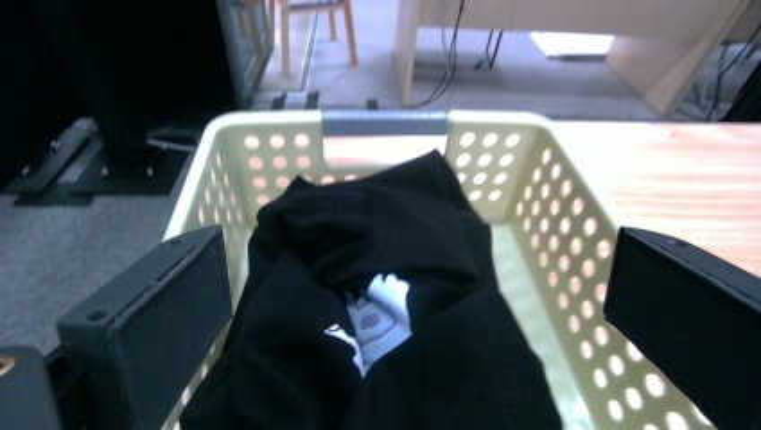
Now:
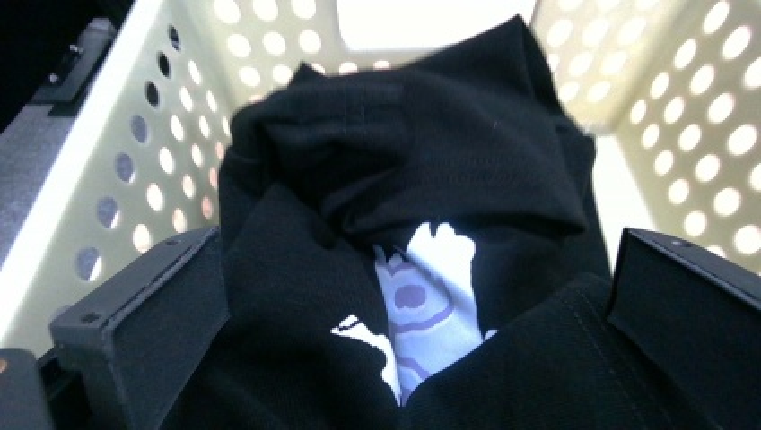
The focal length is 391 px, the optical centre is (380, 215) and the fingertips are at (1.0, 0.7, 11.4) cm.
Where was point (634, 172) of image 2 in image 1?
[522, 247]
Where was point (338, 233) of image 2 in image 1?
[324, 283]
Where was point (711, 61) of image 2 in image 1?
[548, 180]
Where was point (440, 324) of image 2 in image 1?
[389, 334]
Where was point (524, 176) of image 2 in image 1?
[438, 246]
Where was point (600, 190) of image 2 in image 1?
[499, 260]
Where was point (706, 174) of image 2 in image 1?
[553, 248]
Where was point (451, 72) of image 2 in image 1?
[394, 183]
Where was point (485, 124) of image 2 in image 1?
[415, 215]
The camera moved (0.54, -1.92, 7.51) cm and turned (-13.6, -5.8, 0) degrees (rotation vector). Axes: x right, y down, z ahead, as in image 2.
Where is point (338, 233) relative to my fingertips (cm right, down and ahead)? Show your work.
Same point in image 1: (324, 283)
Lens distortion: small
Corrected for the turn = (324, 283) rotated by (13.6, 5.8, 0) degrees = (365, 189)
Disparity in y = 189 − 233 = -44 px
Pixels from centre = 189 − 215 = -26 px
Depth = (focal length × move down − pixels from centre × move ahead) ÷ disparity = (391 × (-1.92) − (-26) × 7.51) ÷ (-44) = (-750.72 − (-195.26)) ÷ (-44) = -555.46 ÷ (-44) = 12.6 cm
Right of the camera = (x − centre x) × depth ÷ focal length = (338 − 380) × 12.6 ÷ 391 = -1.4 cm
Down from the camera = (y − centre y) × depth ÷ focal length = (233 − 215) × 12.6 ÷ 391 = 0.6 cm
From the fingertips = (right, down, depth) − fingertips = (-1.4, 0.6, 12.6) − (1.0, 0.7, 11.4) = (-2.4, -0.1, 1.2) cm
Between the fingers? maybe
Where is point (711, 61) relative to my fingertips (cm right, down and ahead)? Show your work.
Same point in image 1: (548, 180)
Lens distortion: small
Corrected for the turn = (548, 180) rotated by (13.6, 5.8, 0) degrees = (608, 78)
Disparity in x = 608 − 711 = -103 px
Pixels from centre = 608 − 380 = 228 px
Depth = (focal length × move right − pixels from centre × move ahead) ÷ disparity = (391 × 0.54 − 228 × 7.51) ÷ (-103) = (211.14 − 1712.28) ÷ (-103) = -1501.14 ÷ (-103) = 14.6 cm
Right of the camera = (x − centre x) × depth ÷ focal length = (711 − 380) × 14.6 ÷ 391 = 12.4 cm
Down from the camera = (y − centre y) × depth ÷ focal length = (61 − 215) × 14.6 ÷ 391 = -5.8 cm
From the fingertips = (right, down, depth) − fingertips = (12.4, -5.8, 14.6) − (1.0, 0.7, 11.4) = (11.4, -6.5, 3.2) cm
Between the fingers? no
